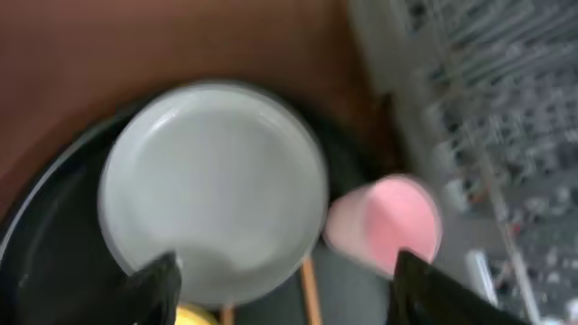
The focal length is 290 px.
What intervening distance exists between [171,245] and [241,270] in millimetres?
64

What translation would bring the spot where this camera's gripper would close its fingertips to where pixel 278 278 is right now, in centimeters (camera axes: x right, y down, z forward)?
(-0.8, 6.6, 15.8)

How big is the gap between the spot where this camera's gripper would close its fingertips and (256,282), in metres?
0.179

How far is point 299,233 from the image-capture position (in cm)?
27.7

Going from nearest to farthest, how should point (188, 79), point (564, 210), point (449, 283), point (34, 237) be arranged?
point (449, 283) → point (34, 237) → point (188, 79) → point (564, 210)

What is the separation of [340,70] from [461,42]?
0.126 metres

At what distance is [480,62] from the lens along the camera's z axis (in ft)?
0.973

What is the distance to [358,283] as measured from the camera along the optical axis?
0.993ft

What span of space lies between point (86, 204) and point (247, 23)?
237mm

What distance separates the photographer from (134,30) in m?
0.278

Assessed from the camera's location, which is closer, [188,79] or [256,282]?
[256,282]

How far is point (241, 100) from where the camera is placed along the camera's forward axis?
278 millimetres

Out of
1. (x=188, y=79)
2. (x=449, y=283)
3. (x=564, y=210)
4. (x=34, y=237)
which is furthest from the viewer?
(x=564, y=210)

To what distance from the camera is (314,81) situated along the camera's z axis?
1.099ft

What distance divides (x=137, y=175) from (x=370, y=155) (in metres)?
0.231

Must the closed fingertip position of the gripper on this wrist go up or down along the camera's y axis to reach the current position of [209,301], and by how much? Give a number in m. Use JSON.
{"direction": "down", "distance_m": 0.079}

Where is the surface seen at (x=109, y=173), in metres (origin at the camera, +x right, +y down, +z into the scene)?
(-0.138, 0.008, 0.224)

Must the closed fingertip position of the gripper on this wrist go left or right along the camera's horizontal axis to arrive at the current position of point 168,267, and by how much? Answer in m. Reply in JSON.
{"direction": "left", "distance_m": 0.035}

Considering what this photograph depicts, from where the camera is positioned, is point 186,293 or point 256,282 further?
point 256,282

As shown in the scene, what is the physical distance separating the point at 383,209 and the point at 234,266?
13.8 centimetres

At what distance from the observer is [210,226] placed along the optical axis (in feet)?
0.861

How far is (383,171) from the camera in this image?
325 millimetres

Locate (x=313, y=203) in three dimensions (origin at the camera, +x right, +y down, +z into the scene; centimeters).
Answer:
(2.3, 3.8, 28.1)

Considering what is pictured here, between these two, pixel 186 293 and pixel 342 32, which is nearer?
pixel 186 293

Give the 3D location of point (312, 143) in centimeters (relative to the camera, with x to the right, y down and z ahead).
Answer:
(2.3, -1.9, 28.8)

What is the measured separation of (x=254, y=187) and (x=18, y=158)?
19.0 cm

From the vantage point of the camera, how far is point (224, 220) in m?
0.267
